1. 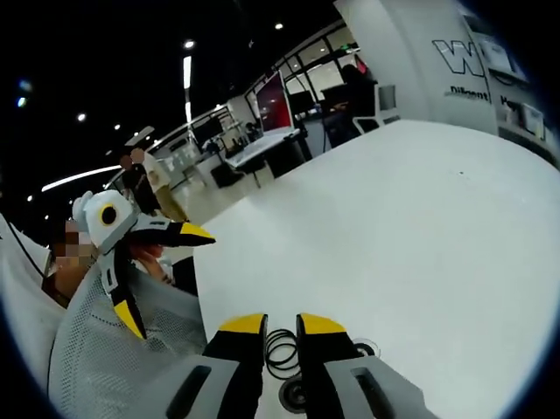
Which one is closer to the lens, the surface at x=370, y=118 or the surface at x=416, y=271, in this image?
the surface at x=416, y=271
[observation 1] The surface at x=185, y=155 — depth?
422.2 centimetres
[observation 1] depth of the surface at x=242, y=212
49.7 centimetres
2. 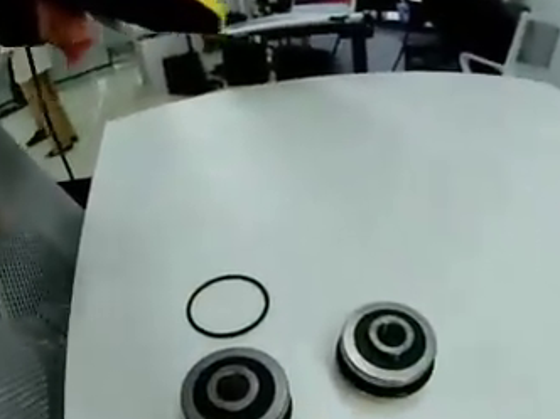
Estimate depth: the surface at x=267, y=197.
26.8 centimetres
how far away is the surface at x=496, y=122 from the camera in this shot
42.6 centimetres
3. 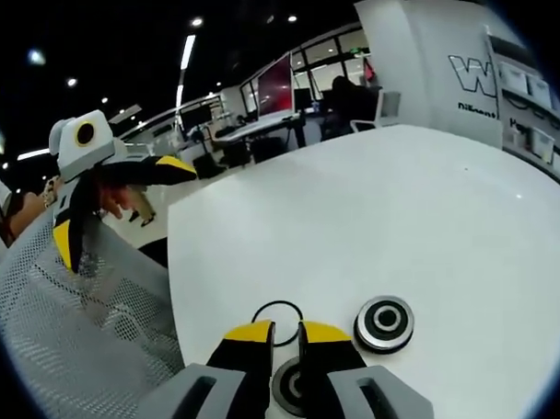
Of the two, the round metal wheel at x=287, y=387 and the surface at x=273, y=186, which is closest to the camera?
the round metal wheel at x=287, y=387
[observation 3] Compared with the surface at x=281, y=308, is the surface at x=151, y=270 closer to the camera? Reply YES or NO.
NO
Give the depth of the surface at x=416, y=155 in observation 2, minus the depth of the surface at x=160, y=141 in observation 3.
-368.0 centimetres
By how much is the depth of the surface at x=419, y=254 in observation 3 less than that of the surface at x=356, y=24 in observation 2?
45.5 centimetres
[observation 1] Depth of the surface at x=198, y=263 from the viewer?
37.8 centimetres
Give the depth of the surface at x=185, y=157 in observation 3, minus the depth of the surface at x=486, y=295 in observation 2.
293.3 centimetres
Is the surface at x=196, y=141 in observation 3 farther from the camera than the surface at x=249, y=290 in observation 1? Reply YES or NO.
YES
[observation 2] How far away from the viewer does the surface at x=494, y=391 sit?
12.7 centimetres
